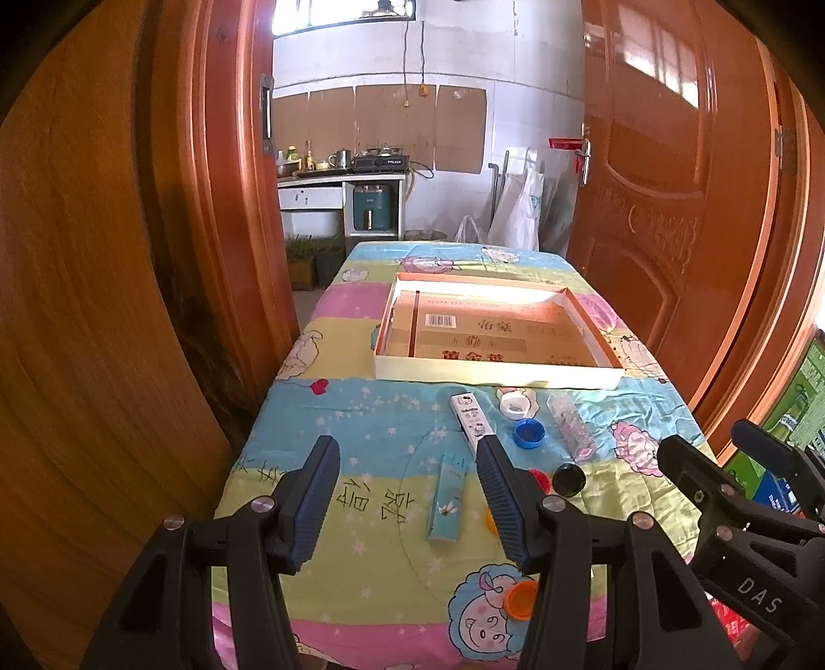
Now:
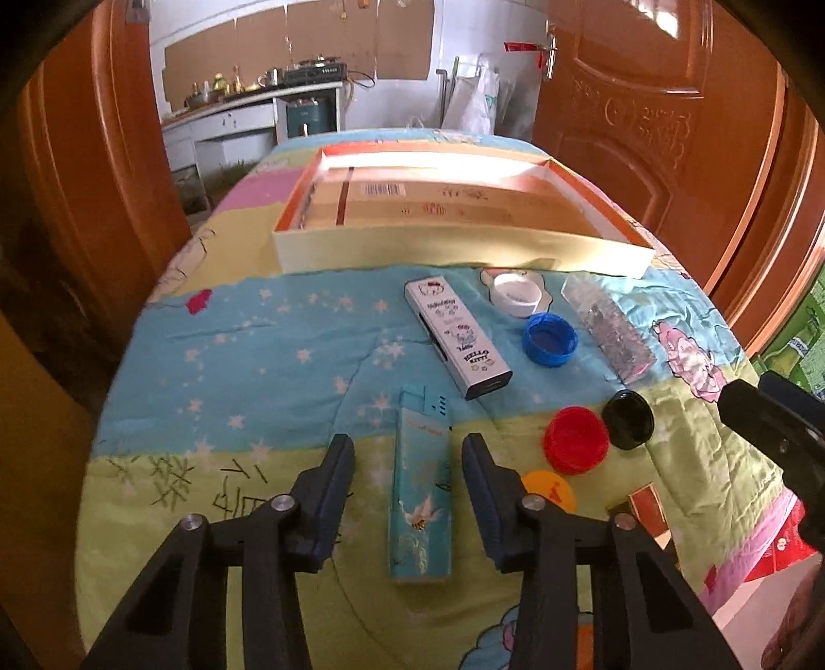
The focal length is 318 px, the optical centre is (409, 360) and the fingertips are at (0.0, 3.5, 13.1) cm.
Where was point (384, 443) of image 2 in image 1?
[432, 479]
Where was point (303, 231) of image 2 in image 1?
[392, 356]
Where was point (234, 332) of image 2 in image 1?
[348, 411]
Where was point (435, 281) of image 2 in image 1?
[468, 395]
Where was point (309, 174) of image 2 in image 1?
[390, 301]
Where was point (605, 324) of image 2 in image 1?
[566, 425]
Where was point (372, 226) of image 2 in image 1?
[434, 359]
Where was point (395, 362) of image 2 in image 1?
[441, 440]
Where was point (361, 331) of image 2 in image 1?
[423, 421]
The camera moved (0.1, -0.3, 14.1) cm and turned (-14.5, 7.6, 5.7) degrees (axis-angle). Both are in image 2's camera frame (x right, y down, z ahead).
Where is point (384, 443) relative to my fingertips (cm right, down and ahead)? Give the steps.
In image 1: (432, 479)
Lens distortion: too large to triangulate
Estimated depth ≈ 13.0 cm
Right of the camera = (x - centre x) · depth / focal length = (384 - 409) · 13.0 / 318 = -1.0 cm
Down from the camera = (y - centre y) · depth / focal length = (443 - 360) · 13.0 / 318 = 3.4 cm
From the fingertips = (right, down, depth) - fingertips = (-1.0, 3.4, 13.0) - (0.0, 3.5, 13.1) = (-1.0, -0.1, -0.1) cm
Is that point where the fingertips would close? yes
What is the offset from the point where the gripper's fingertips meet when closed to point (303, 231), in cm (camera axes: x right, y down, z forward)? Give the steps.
In image 1: (392, 356)
Lens distortion: too large to triangulate
Estimated depth ≈ 17.3 cm
Right of the camera ≈ -6.4 cm
Down from the camera ≈ -7.8 cm
From the fingertips = (right, down, depth) - fingertips = (-6.4, -7.8, 17.3) - (0.0, 3.5, 13.1) = (-6.4, -11.3, 4.2) cm
Is that point where the fingertips would close? no
